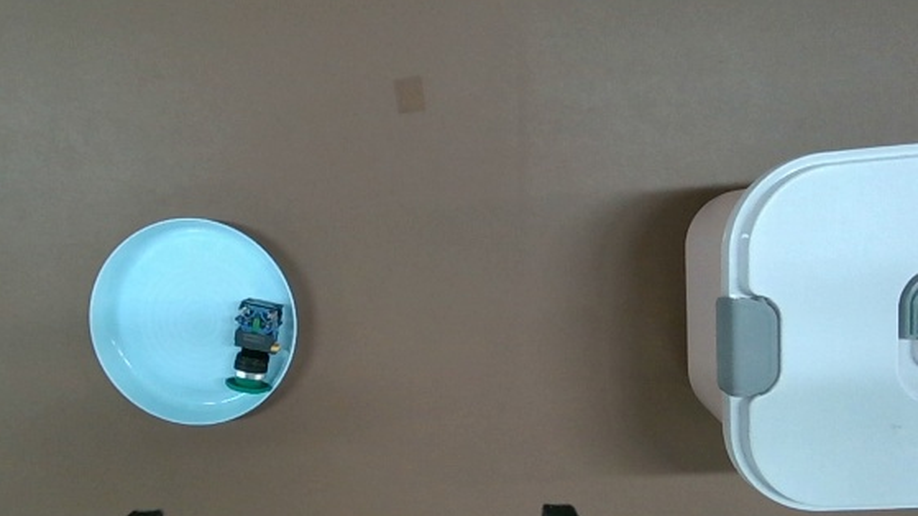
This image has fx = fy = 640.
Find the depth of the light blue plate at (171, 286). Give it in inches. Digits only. 22.4
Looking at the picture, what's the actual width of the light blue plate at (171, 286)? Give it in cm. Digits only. 18.1
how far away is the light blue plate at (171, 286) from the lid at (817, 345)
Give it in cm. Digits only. 49.9
